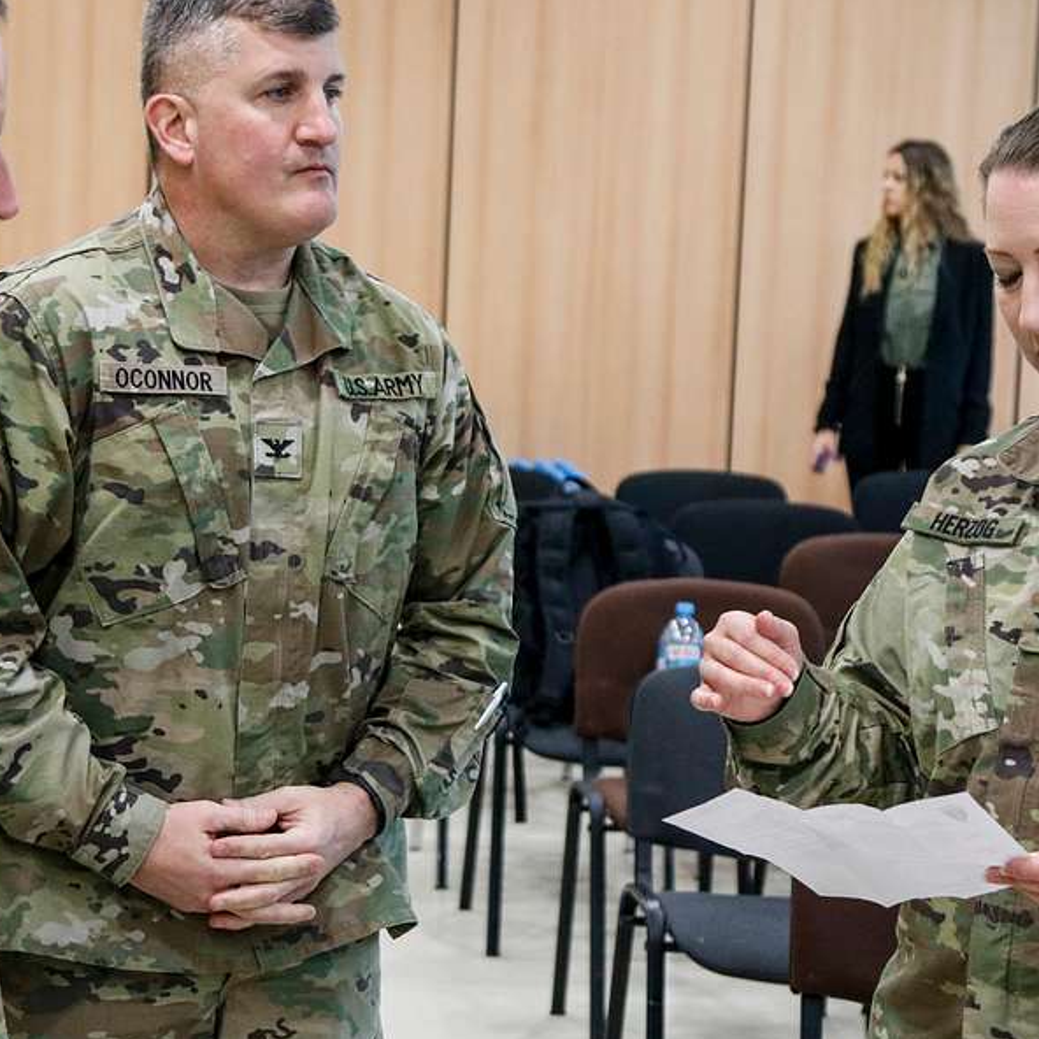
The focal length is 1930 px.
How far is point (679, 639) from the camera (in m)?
4.330
